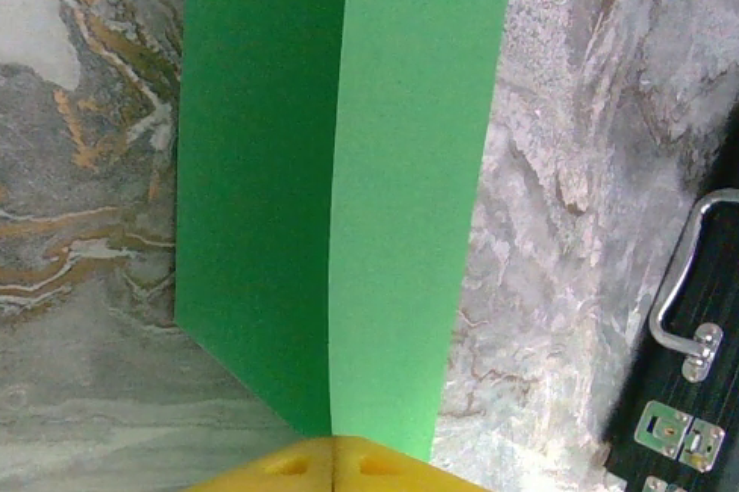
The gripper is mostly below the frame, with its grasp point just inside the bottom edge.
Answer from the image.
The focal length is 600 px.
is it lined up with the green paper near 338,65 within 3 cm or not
No.
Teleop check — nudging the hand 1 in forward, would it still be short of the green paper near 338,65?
No.
